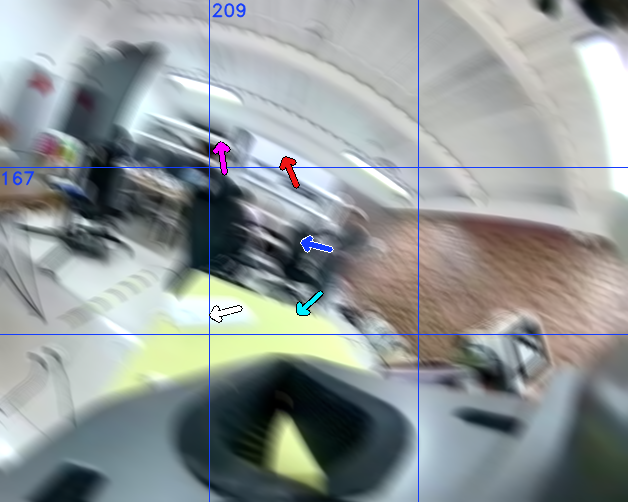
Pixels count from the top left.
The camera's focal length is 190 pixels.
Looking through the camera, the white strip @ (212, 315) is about 0.40 m away.
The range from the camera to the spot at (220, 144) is 3.05 m.
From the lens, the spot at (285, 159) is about 5.91 m away.
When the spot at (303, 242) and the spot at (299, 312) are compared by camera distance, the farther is the spot at (303, 242).
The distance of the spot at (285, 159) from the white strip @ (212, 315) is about 6.35 m.
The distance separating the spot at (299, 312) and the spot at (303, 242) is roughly 2.11 m.
